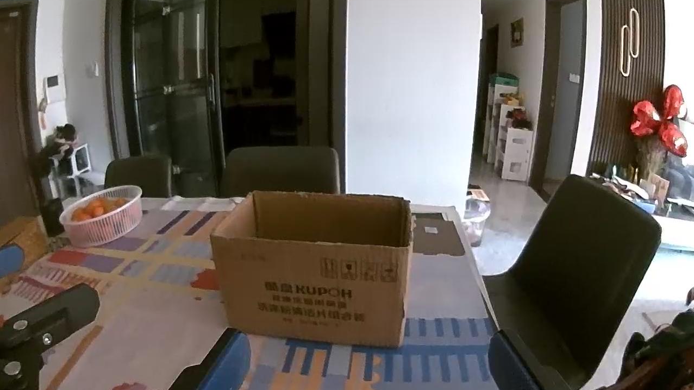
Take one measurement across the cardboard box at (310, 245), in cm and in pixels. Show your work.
Actual span ≈ 20.2 cm
Edge pixels: (306, 339), (313, 193)
Apparent span = √((313 - 306)² + (339 - 193)²) = 146 px
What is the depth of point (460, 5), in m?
1.179
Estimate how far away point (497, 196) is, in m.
3.052
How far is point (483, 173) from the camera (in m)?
3.690
